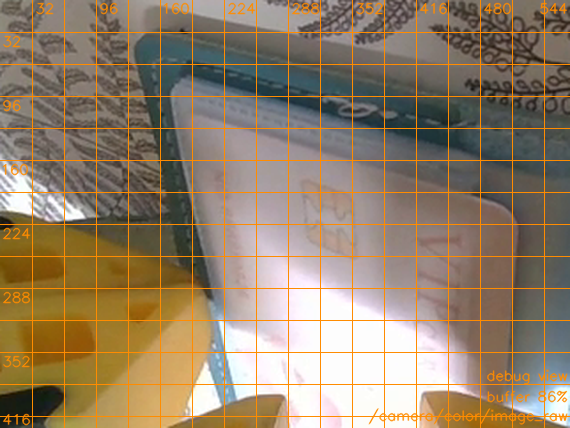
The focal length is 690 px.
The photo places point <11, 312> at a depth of 10.9 cm.
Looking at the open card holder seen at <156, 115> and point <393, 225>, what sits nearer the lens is point <393, 225>.
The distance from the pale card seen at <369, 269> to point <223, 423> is 3.0 cm.
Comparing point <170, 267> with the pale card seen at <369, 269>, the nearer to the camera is the pale card seen at <369, 269>.
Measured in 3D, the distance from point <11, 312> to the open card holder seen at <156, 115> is 3.9 cm.
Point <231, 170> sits 10.8 cm from the camera.
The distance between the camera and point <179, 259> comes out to 13.8 cm.
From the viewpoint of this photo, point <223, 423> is 8.4 cm away.
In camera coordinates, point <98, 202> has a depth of 16.1 cm.
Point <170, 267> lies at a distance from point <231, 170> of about 2.9 cm.
